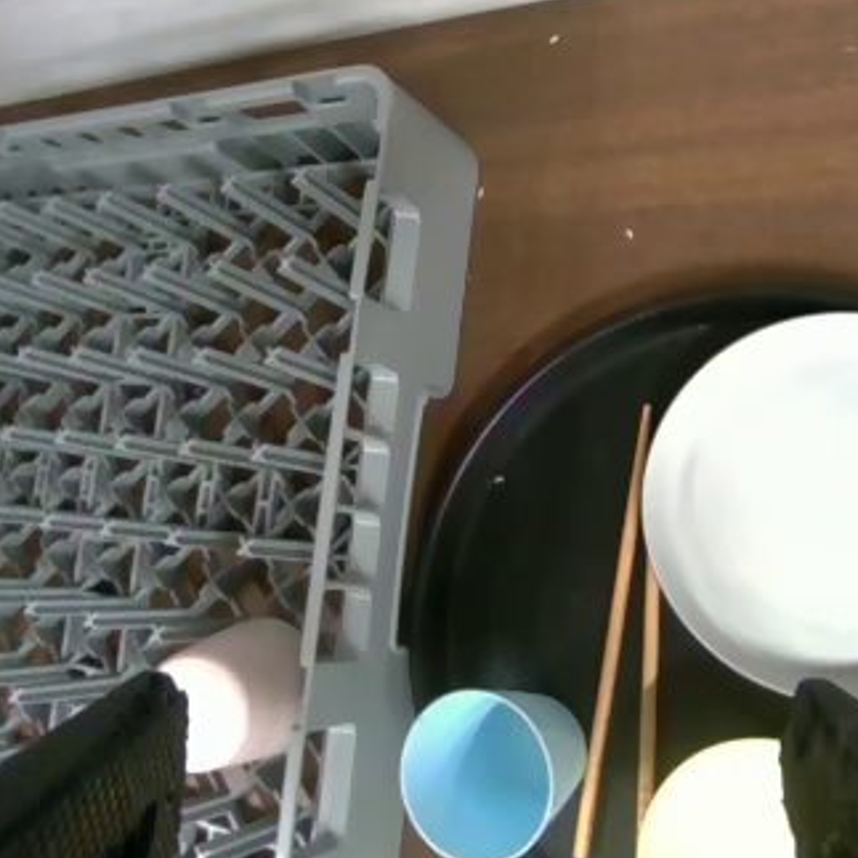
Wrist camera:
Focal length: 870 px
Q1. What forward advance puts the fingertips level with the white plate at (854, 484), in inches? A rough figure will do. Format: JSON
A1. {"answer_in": 12}

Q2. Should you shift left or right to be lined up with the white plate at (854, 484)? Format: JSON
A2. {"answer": "right"}

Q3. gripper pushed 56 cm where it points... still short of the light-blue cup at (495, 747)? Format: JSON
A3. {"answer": false}

